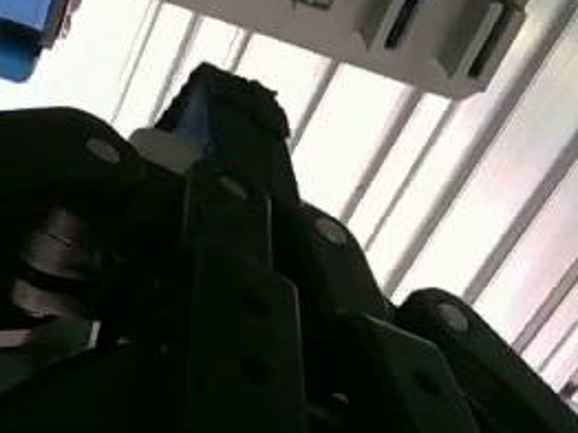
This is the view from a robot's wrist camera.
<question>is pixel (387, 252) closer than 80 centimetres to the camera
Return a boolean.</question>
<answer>true</answer>
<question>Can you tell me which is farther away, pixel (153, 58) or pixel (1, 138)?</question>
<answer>pixel (153, 58)</answer>
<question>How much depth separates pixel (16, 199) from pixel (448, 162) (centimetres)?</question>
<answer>31.0 centimetres</answer>
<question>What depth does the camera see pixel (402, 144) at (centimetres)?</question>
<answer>40.2 centimetres</answer>
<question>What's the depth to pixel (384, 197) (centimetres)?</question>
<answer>41.7 centimetres</answer>
